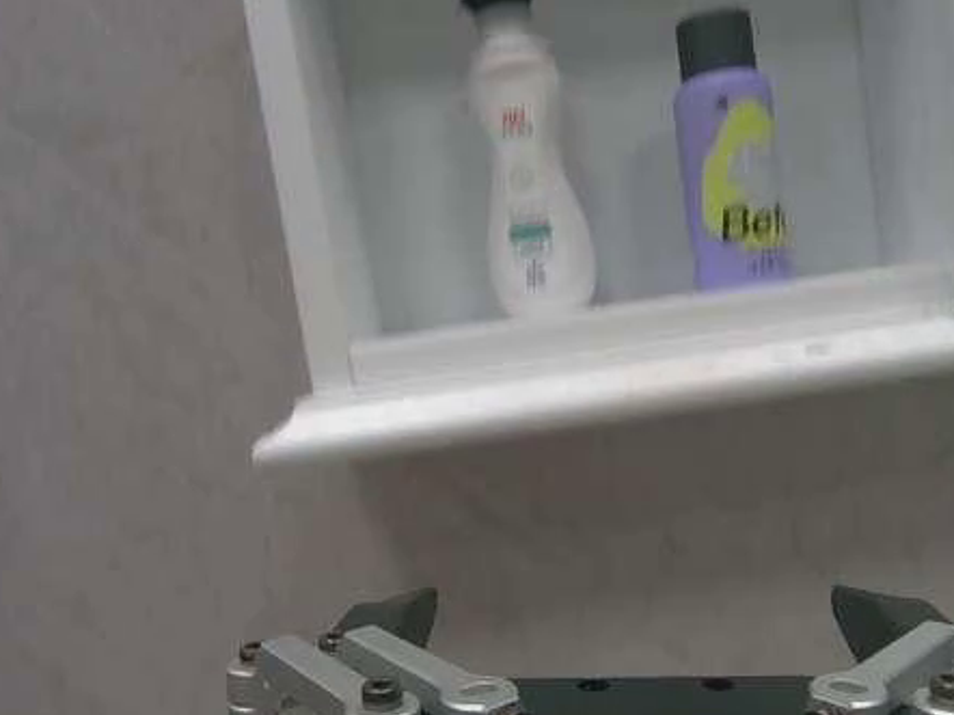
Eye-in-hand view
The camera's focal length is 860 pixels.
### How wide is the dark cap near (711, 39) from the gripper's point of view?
0.033 meters

